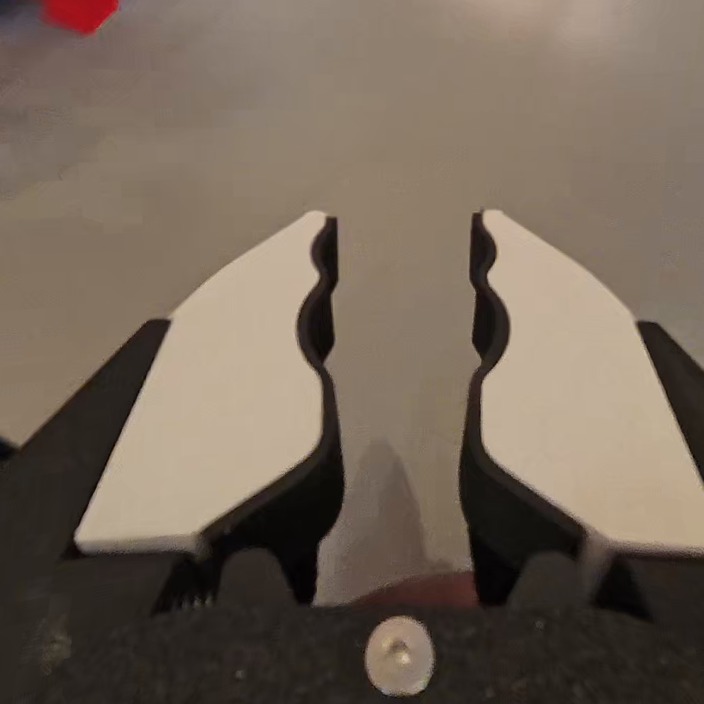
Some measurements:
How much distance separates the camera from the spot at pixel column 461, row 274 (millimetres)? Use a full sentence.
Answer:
The spot at pixel column 461, row 274 lies at roughly 233 mm from the camera.
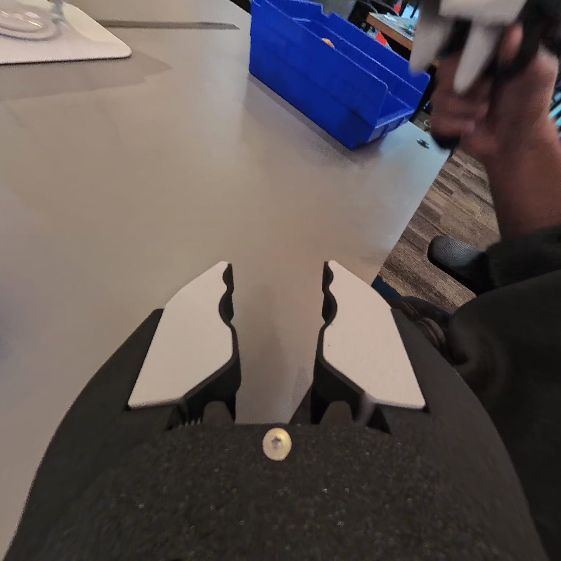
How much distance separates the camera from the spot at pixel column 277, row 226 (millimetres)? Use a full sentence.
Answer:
The spot at pixel column 277, row 226 lies at roughly 272 mm from the camera.
